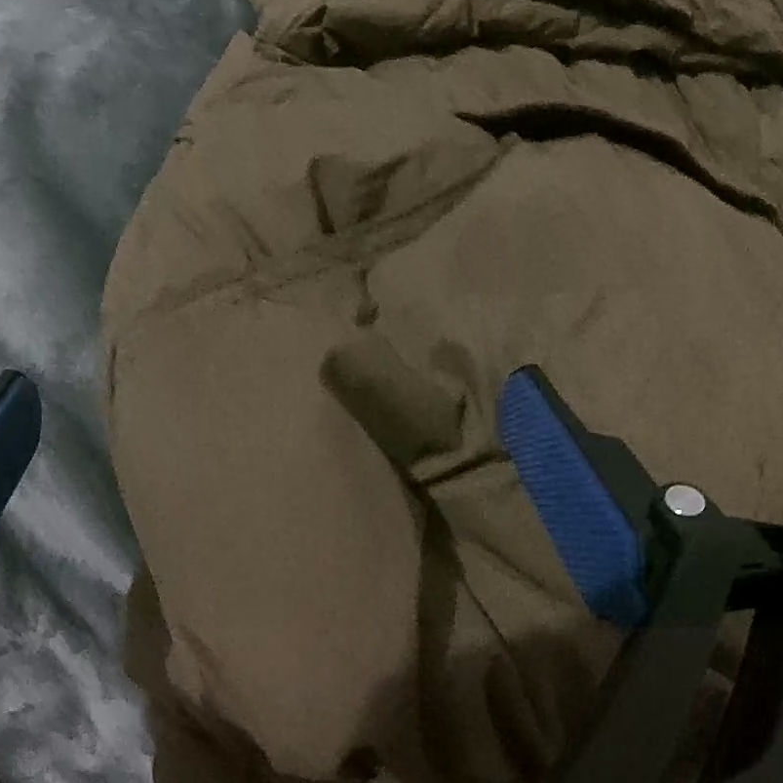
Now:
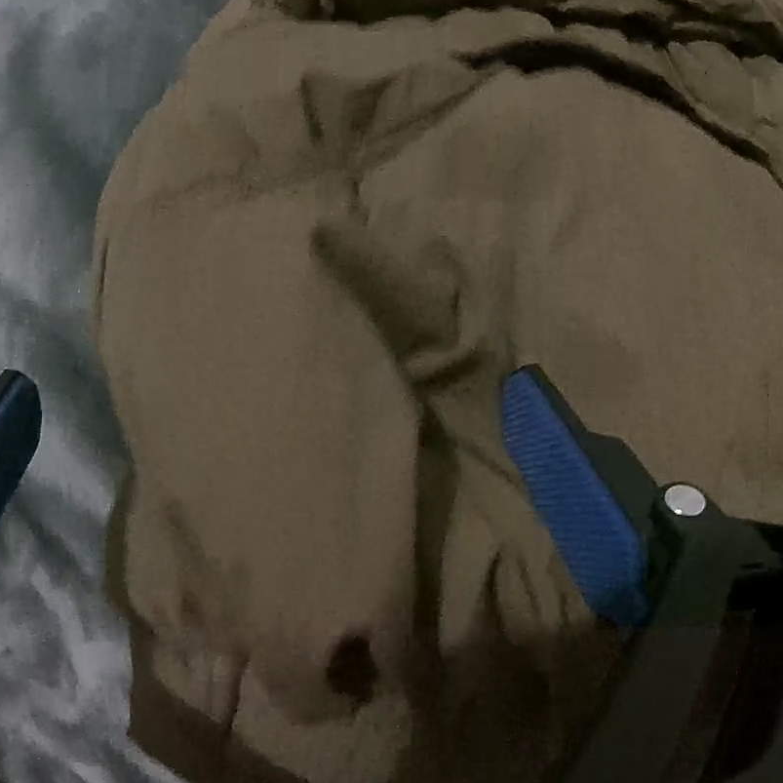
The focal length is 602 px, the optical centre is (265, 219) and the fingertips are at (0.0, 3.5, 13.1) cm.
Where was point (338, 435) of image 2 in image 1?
[344, 540]
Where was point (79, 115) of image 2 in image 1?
[80, 168]
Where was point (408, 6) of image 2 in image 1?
[414, 45]
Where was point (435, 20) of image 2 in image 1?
[441, 60]
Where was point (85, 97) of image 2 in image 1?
[86, 148]
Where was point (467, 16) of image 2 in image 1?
[474, 55]
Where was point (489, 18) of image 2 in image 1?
[497, 58]
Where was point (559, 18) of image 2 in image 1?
[568, 55]
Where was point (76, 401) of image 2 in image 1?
[88, 481]
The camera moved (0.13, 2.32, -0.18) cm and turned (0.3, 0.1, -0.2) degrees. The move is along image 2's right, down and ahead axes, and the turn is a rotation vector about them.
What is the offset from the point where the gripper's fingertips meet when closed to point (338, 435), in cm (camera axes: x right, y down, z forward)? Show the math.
Same point in image 1: (344, 540)
Lens distortion: too large to triangulate
Estimated depth ≈ 10.6 cm
Right of the camera ≈ 1.4 cm
Down from the camera ≈ 4.0 cm
From the fingertips = (right, down, depth) - fingertips = (1.4, 4.0, 10.6) - (0.0, 3.5, 13.1) = (1.4, 0.5, -2.5) cm
Between the fingers? maybe
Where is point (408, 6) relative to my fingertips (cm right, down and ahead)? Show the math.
Same point in image 1: (414, 45)
Lens distortion: too large to triangulate
Estimated depth ≈ 27.2 cm
Right of the camera ≈ 6.9 cm
Down from the camera ≈ -10.3 cm
From the fingertips = (right, down, depth) - fingertips = (6.9, -10.3, 27.2) - (0.0, 3.5, 13.1) = (6.9, -13.8, 14.1) cm
Between the fingers? no
